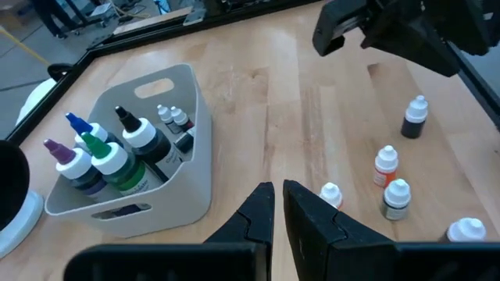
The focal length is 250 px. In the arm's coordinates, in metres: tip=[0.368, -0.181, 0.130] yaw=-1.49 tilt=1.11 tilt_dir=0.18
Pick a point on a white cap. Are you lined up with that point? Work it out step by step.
White cap: at (396, 192)
Spot straight below the gripper: (300, 278)
Offset right in the image ≈ 0.082 m
Offset up in the image ≈ 0.043 m
Image right, in the arm's axes = (cos(yaw), sin(yaw)) = (cos(-1.49), sin(-1.49)) = (0.081, -0.997)
Image up, in the arm's axes = (-sin(yaw), cos(yaw)) = (0.997, 0.081)
Move = offset right × image right + offset up × image up = 0.082 × (0.081, -0.997) + 0.043 × (0.997, 0.081) = (0.050, -0.078) m
Goal = tip + move = (0.368, -0.181) + (0.050, -0.078) = (0.418, -0.259) m
Distance to move = √(0.050² + (-0.078)²) = 0.093 m
Lined up (within 0.02 m)? 0.093 ≥ 0.02, so no
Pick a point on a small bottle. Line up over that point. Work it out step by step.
Small bottle: at (416, 116)
Spot straight below the gripper: (300, 278)
Offset right in the image ≈ 0.130 m
Offset up in the image ≈ 0.123 m
Image right, in the arm's axes = (cos(yaw), sin(yaw)) = (cos(-1.49), sin(-1.49)) = (0.081, -0.997)
Image up, in the arm's axes = (-sin(yaw), cos(yaw)) = (0.997, 0.081)
Move = offset right × image right + offset up × image up = 0.130 × (0.081, -0.997) + 0.123 × (0.997, 0.081) = (0.133, -0.120) m
Goal = tip + move = (0.368, -0.181) + (0.133, -0.120) = (0.501, -0.301) m
Distance to move = √(0.133² + (-0.120)²) = 0.179 m
Lined up to begin with (within 0.02 m)? 0.179 ≥ 0.02, so no
